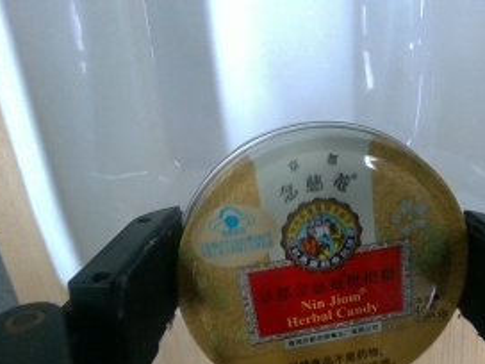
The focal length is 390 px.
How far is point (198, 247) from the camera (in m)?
0.08
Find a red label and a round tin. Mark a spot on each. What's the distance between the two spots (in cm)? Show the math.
Red label: at (302, 298), depth ~ 8.7 cm
Round tin: at (323, 259), depth ~ 8.5 cm
Difference across the image ~ 1.0 cm
Depth difference = 8.7 - 8.5 = 0.2 cm
Straight-line distance = sqrt(difference across the image**2 + depth difference**2) = sqrt(1.0**2 + 0.2**2) = 1.0 cm
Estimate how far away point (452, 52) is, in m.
0.23
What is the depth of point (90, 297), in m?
0.07
